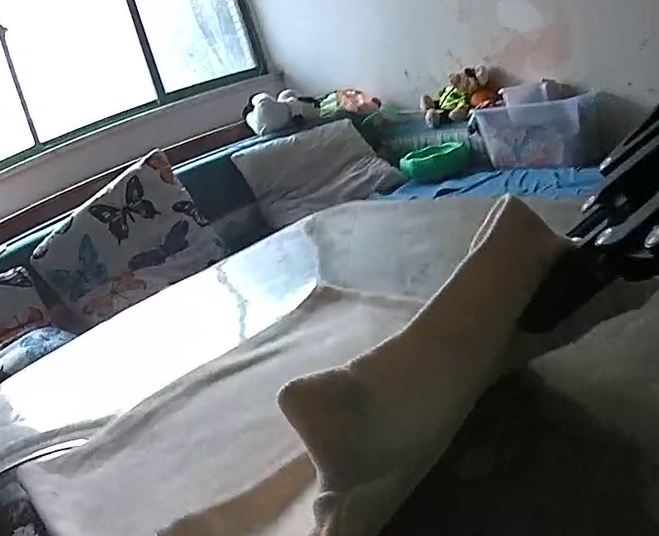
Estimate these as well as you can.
**How far does the spot at column 450, row 129 lie from the point of view of this shot? Reply in plain English.**
The spot at column 450, row 129 lies at roughly 8.2 ft from the camera.

**please estimate depth for the spot at column 77, row 492
Reply in plain English.**
The spot at column 77, row 492 is at a depth of 1.1 ft.

**how about the spot at column 215, row 200, is it farther than 3.2 ft from the camera
True or false?**
true

**How far does the spot at column 199, row 178 lie from the point of view of this shot? Reply in plain English.**
Looking through the camera, the spot at column 199, row 178 is about 7.7 ft away.

**the depth at the spot at column 160, row 199? Reply in plain English.**
In camera coordinates, the spot at column 160, row 199 has a depth of 7.1 ft.

**In this picture, how far from the camera is the spot at column 69, row 441? Reply in plain English.**
The camera sees the spot at column 69, row 441 at a depth of 1.3 ft.

**I'm checking: the spot at column 353, row 406 further than 1 ft from the camera? True or false?**
false

